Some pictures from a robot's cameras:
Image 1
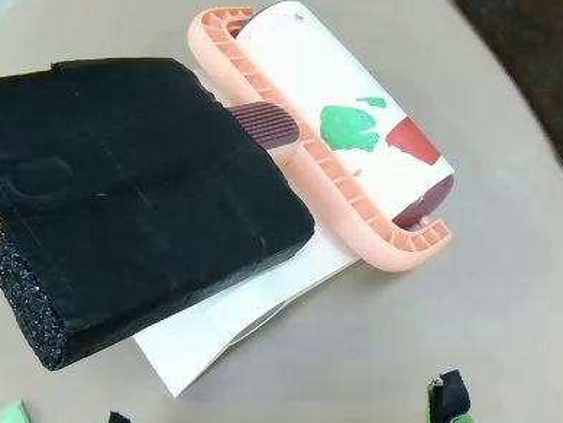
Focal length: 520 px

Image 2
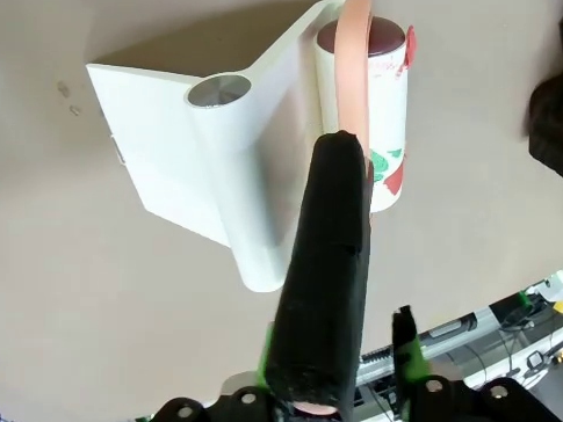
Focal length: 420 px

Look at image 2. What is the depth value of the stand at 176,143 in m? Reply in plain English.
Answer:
Close to 0.191 metres.
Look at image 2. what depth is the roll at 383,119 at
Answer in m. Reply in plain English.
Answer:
0.194 metres or so.
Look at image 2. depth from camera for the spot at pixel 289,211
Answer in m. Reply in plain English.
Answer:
0.191 metres or so.
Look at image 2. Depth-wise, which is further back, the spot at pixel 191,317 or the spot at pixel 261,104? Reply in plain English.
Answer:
The spot at pixel 191,317 is deeper.
